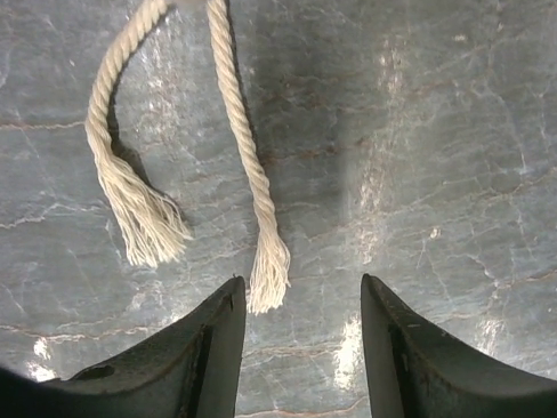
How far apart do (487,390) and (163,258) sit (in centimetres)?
13.7

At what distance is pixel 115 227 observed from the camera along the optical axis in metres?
0.178

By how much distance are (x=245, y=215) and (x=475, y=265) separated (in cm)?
10.0

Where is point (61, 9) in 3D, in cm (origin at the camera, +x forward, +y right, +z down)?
(14.6, -6.7, -6.2)

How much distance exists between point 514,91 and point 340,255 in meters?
0.088

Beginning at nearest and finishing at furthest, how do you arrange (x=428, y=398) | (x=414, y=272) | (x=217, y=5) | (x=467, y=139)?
(x=428, y=398)
(x=217, y=5)
(x=467, y=139)
(x=414, y=272)

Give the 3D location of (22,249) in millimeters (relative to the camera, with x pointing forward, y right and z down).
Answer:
(182, -101, 16)

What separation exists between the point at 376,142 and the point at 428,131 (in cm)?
1.9

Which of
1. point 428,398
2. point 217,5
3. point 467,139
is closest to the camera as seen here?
point 428,398

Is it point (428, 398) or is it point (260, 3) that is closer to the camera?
point (428, 398)

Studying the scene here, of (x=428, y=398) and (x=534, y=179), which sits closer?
(x=428, y=398)

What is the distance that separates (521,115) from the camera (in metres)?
0.158

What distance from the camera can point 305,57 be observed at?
151 millimetres

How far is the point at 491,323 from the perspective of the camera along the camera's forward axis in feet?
0.652

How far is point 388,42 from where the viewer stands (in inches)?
5.85

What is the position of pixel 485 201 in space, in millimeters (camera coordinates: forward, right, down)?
(173, 82, -3)

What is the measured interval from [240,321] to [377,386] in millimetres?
47

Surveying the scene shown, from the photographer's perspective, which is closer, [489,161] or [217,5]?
[217,5]

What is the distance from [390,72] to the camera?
0.501 ft

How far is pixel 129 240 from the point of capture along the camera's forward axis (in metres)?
0.172

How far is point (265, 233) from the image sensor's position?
0.558ft

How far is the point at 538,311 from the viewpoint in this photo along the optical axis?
19.5cm

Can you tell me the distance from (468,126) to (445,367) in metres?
0.111
